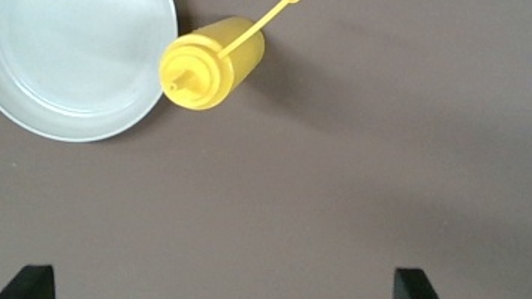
Say the move that gets the fingers lined up with the yellow squeeze bottle. Use mm. Use a full sentence. For the TCP to aim directly at the yellow squeeze bottle, the required in-plane correction is 24 millimeters to the left and 44 millimeters up.
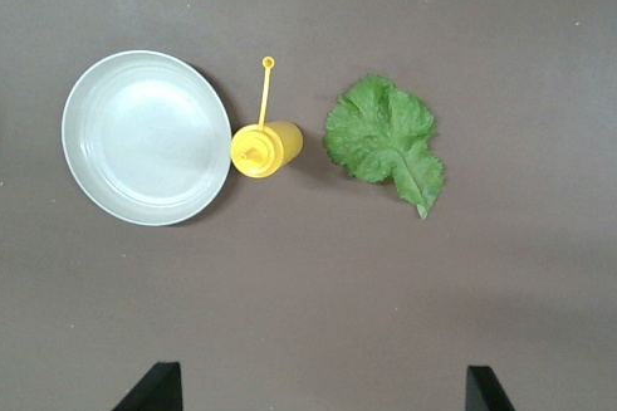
Say the move that gets the fingers lined up with the yellow squeeze bottle. Use mm. Use a full sentence. For the TCP to aim directly at the yellow squeeze bottle, the required in-plane correction is 70 millimeters to the left and 74 millimeters up.
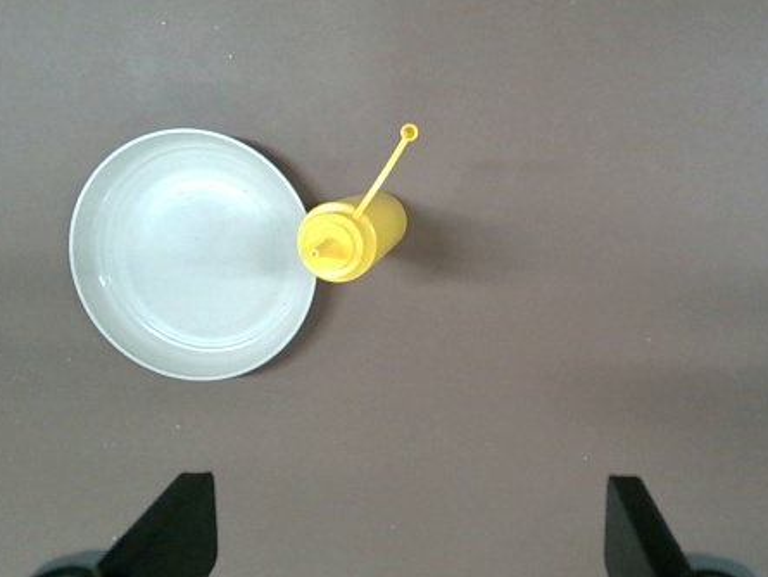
Say the move that gets the fingers lined up with the yellow squeeze bottle. Use mm. Use a full sentence. For the TCP to aim directly at the yellow squeeze bottle, the required in-plane correction is 54 millimeters to the left and 40 millimeters up.
